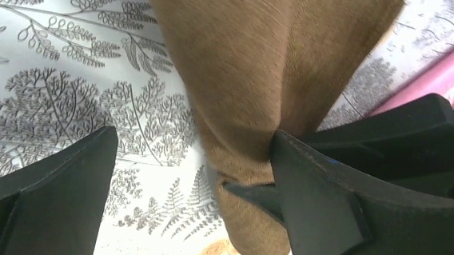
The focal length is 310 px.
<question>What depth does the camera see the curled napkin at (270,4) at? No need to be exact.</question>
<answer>0.11 meters</answer>
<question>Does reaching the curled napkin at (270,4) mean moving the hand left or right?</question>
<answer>Right</answer>
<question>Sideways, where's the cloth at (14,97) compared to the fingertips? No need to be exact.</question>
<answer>Left: 0.07 meters</answer>
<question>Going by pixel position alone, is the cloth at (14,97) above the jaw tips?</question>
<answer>Yes</answer>
